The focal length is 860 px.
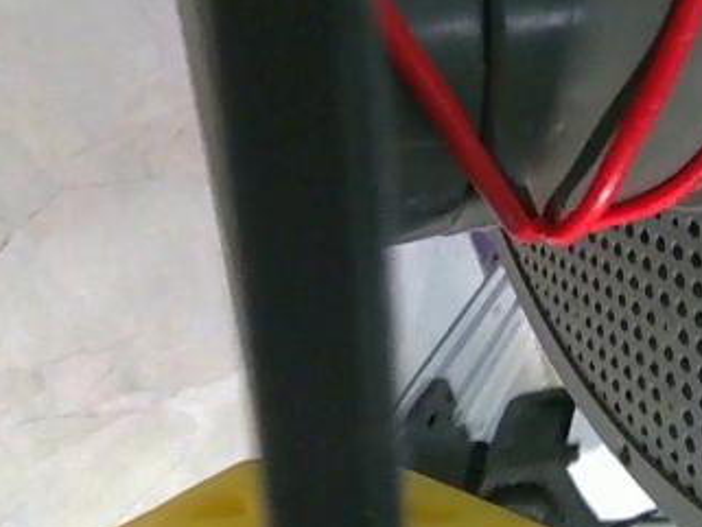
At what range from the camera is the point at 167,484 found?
0.449 m

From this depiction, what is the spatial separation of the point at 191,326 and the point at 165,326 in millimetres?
20

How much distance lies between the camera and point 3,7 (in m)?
0.406

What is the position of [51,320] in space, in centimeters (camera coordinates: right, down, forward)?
(-14.1, 2.6, 40.5)

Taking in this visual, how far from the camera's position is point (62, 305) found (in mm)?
411

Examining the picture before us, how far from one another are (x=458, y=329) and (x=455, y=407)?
6.9 centimetres

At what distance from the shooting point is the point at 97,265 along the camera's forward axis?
1.417 feet

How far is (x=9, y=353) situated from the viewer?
1.257 ft

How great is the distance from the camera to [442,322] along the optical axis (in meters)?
0.725

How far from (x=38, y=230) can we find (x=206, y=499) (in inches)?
13.81

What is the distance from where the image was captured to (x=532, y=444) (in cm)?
53.6

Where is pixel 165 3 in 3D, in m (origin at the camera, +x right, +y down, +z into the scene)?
(-0.112, -0.156, 0.502)

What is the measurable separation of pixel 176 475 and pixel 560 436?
0.757 ft

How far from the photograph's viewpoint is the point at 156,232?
1.539 ft

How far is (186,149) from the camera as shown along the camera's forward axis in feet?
1.639

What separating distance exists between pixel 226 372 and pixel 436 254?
28.6 centimetres

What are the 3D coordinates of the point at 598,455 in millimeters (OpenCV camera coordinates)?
(141, 109, 503)
